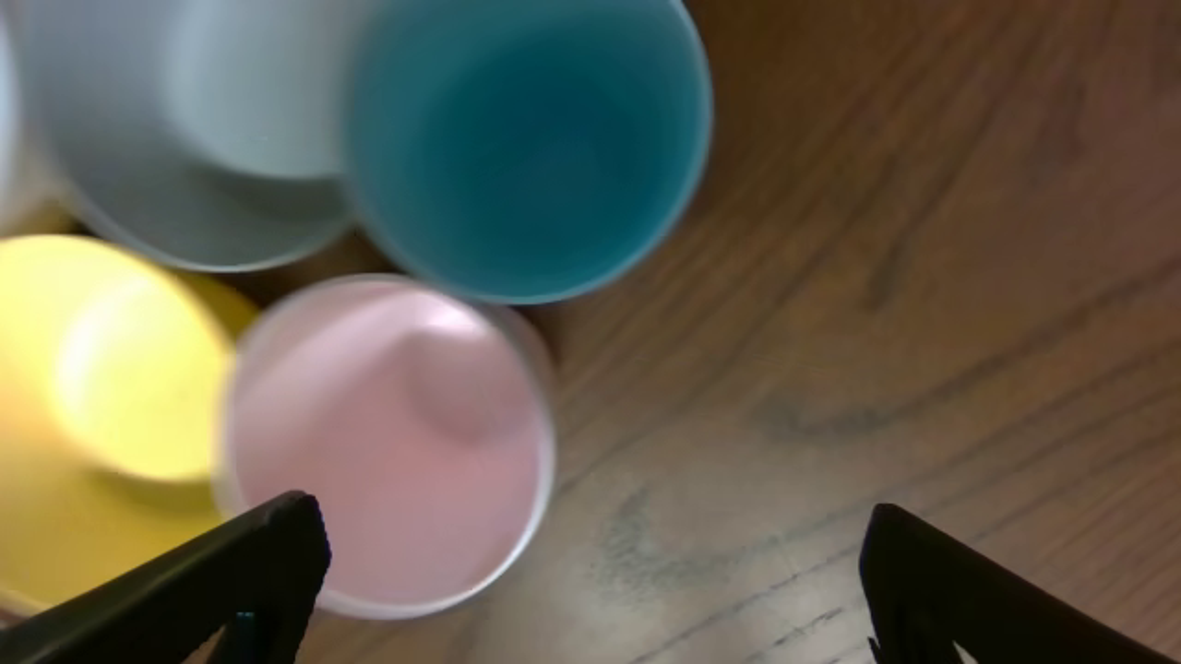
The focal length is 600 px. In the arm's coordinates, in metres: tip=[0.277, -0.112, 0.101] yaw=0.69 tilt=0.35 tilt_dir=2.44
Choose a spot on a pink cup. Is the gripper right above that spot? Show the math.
Pink cup: at (388, 417)
Going straight down, the gripper lands at: (608, 401)
Gap right in the picture ≈ -0.072 m
Gap up in the picture ≈ -0.004 m
Picture right, in the arm's axes = (cos(yaw), sin(yaw)) = (cos(0.69), sin(0.69)) = (0.771, 0.637)
Picture up, in the arm's axes = (-sin(yaw), cos(yaw)) = (-0.637, 0.771)
Move = gap right · picture right + gap up · picture up = -0.072 · (0.771, 0.637) + (-0.004) · (-0.637, 0.771) = (-0.053, -0.049) m
Goal = tip + move = (0.277, -0.112) + (-0.053, -0.049) = (0.224, -0.161) m
Distance to move = √((-0.053)² + (-0.049)²) = 0.072 m
Lined up (within 0.02 m)? 0.072 ≥ 0.02, so no
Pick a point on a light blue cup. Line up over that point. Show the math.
Light blue cup: at (530, 113)
Going straight down, the gripper lands at: (608, 401)
Gap right in the picture ≈ -0.025 m
Gap up in the picture ≈ 0.095 m
Picture right, in the arm's axes = (cos(yaw), sin(yaw)) = (cos(0.69), sin(0.69)) = (0.771, 0.637)
Picture up, in the arm's axes = (-sin(yaw), cos(yaw)) = (-0.637, 0.771)
Move = gap right · picture right + gap up · picture up = -0.025 · (0.771, 0.637) + 0.095 · (-0.637, 0.771) = (-0.080, 0.057) m
Goal = tip + move = (0.277, -0.112) + (-0.080, 0.057) = (0.197, -0.055) m
Distance to move = √((-0.080)² + 0.057²) = 0.098 m
Already lined up (within 0.02 m)? 0.098 ≥ 0.02, so no
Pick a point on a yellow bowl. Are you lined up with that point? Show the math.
Yellow bowl: at (117, 343)
Going straight down, the gripper lands at: (608, 401)
Gap right in the picture ≈ -0.180 m
Gap up in the picture ≈ 0.018 m
Picture right, in the arm's axes = (cos(yaw), sin(yaw)) = (cos(0.69), sin(0.69)) = (0.771, 0.637)
Picture up, in the arm's axes = (-sin(yaw), cos(yaw)) = (-0.637, 0.771)
Move = gap right · picture right + gap up · picture up = -0.180 · (0.771, 0.637) + 0.018 · (-0.637, 0.771) = (-0.150, -0.101) m
Goal = tip + move = (0.277, -0.112) + (-0.150, -0.101) = (0.127, -0.213) m
Distance to move = √((-0.150)² + (-0.101)²) = 0.181 m
Lined up (within 0.02 m)? 0.181 ≥ 0.02, so no
